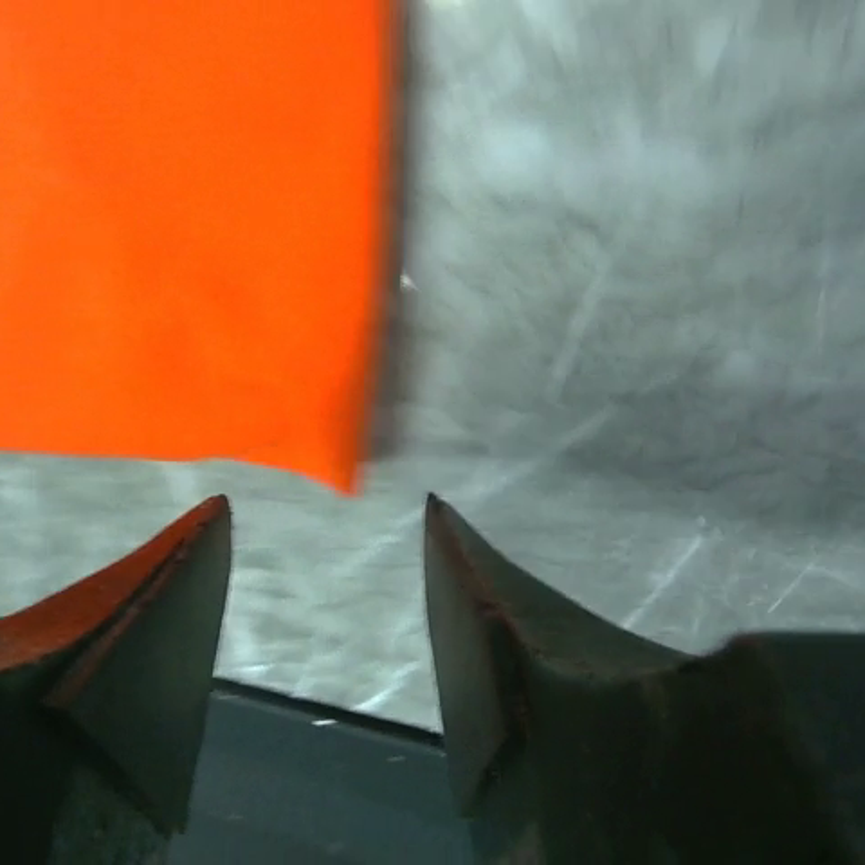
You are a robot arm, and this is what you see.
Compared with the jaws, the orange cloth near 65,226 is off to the left.
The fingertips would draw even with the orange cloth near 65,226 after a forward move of 7.2cm.
